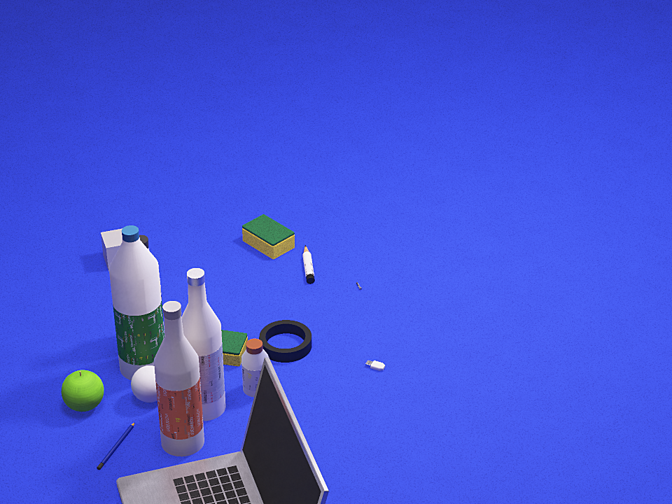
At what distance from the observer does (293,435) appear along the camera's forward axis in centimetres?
244.0

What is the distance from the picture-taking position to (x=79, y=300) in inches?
120.02

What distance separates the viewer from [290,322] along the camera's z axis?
2951mm

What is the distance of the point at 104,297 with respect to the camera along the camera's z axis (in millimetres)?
3058

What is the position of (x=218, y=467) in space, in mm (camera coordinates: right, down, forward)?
(-202, 370, 2643)

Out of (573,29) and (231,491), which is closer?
(231,491)

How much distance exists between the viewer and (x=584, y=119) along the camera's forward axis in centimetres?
361.6

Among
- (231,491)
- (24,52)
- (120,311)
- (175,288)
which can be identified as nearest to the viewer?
(231,491)

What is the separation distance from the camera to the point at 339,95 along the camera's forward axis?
371.1 centimetres

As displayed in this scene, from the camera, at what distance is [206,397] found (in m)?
2.726

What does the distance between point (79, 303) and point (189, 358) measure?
21.06 inches

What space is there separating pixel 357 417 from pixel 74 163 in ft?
3.486

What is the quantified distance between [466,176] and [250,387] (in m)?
0.865

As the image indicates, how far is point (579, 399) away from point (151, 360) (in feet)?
2.581

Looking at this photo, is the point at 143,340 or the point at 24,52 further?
the point at 24,52

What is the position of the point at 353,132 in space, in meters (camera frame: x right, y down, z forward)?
(0.041, -0.277, 3.570)

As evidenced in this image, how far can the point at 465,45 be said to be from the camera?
3916 mm
